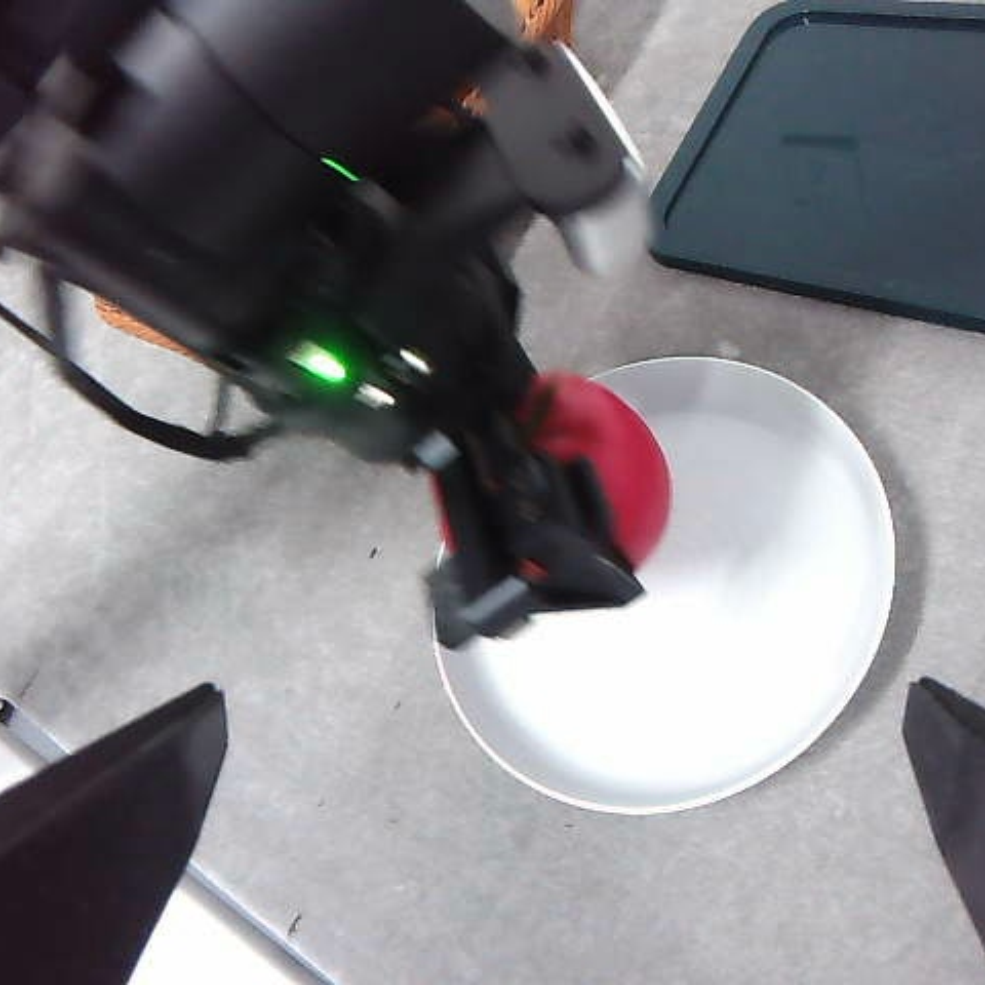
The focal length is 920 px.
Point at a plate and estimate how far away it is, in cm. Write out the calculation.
Location: (774, 618)
Endpoints: (567, 802), (811, 394)
Span in the image = sqrt((811 - 567)**2 + (802 - 394)**2) = 475 px
Actual span ~ 18.0 cm
Depth = focal length * actual span / span in the image = 920 * 18.0 / 475 = 34.9 cm
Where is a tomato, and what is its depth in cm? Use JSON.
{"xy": [610, 462], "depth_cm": 28.6}
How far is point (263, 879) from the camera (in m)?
0.38
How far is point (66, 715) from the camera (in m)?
0.47
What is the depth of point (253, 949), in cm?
37.0
